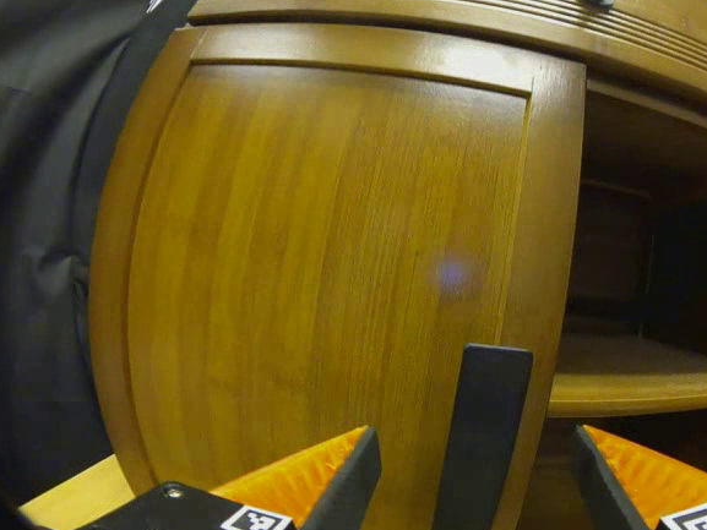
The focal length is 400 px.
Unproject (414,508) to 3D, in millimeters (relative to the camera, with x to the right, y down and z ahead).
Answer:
(25, 189, 219)

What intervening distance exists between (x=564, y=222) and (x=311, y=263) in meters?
0.14

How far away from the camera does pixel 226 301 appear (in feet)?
0.74

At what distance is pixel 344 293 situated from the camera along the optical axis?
0.720ft

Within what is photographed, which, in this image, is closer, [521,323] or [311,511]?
[311,511]

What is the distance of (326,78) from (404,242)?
0.12m

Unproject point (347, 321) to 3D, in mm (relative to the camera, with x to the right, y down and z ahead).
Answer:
(-4, 36, 220)

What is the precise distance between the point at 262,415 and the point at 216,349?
5.3cm

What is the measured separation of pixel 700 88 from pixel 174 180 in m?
0.35

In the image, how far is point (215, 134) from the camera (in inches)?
8.61

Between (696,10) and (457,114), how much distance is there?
0.24 m

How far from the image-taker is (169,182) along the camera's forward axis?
0.22 meters

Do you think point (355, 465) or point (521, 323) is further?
point (521, 323)

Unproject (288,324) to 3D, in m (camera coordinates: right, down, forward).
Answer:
(-0.039, 0.039, 0.225)

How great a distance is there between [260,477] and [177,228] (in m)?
0.17

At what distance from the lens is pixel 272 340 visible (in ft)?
0.74

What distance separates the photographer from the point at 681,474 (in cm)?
7.4

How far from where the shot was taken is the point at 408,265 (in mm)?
213

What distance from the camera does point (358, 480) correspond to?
0.12 meters

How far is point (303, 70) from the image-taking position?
20.9 cm

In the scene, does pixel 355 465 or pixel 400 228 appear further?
pixel 400 228
